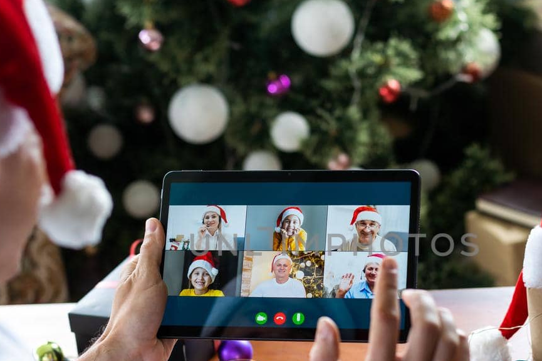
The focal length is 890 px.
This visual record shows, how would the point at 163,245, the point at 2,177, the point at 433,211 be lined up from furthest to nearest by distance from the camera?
the point at 433,211
the point at 163,245
the point at 2,177

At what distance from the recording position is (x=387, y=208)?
96cm

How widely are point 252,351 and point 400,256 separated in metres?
0.32

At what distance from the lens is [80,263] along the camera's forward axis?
8.57 feet

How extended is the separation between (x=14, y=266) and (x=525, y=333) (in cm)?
72

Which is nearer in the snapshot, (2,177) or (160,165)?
(2,177)

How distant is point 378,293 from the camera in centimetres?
68

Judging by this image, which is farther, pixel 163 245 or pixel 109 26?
pixel 109 26

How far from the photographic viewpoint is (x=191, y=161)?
246cm

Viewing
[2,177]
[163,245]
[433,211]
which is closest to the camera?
[2,177]

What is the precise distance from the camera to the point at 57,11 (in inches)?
90.1

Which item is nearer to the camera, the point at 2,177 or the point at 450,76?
the point at 2,177

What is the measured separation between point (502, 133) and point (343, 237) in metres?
1.98

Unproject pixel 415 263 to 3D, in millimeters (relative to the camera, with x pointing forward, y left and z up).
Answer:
(914, -150, -86)

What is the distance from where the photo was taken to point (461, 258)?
242 centimetres

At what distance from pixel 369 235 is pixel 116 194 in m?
1.71

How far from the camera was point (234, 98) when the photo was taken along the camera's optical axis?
89.5 inches

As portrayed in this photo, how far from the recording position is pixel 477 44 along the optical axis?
7.63 ft

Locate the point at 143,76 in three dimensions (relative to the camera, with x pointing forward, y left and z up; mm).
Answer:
(2513, 349, 285)

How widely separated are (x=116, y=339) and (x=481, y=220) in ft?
5.07

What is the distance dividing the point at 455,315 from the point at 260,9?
123 cm

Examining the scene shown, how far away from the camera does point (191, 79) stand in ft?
7.30

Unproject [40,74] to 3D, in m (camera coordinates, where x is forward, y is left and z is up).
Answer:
(0.58, 0.15, 0.07)
